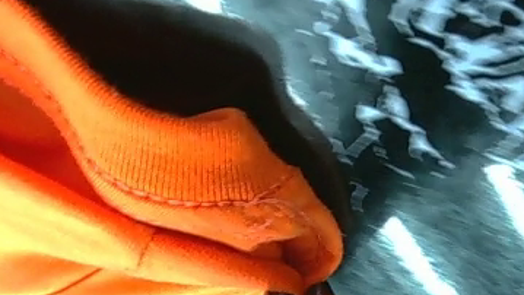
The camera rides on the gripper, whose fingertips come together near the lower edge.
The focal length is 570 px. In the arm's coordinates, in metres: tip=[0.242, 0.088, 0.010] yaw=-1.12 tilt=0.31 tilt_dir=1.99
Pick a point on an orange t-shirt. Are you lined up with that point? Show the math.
Orange t-shirt: at (22, 208)
Spot straight below the gripper: (310, 271)
Offset right in the image: about -0.061 m
Offset up in the image: about 0.030 m
Image right, in the arm's axes = (cos(yaw), sin(yaw)) = (cos(-1.12), sin(-1.12)) = (0.436, -0.900)
Image up, in the arm's axes = (-sin(yaw), cos(yaw)) = (0.900, 0.436)
Move = offset right * image right + offset up * image up = -0.061 * (0.436, -0.900) + 0.030 * (0.900, 0.436) = (0.000, 0.068) m
New position = tip + move = (0.242, 0.088) + (0.000, 0.068) = (0.242, 0.156) m
Length of the move = sqrt(0.000^2 + 0.068^2) = 0.068 m
Lined up (within 0.02 m)? 0.068 >= 0.02, so no
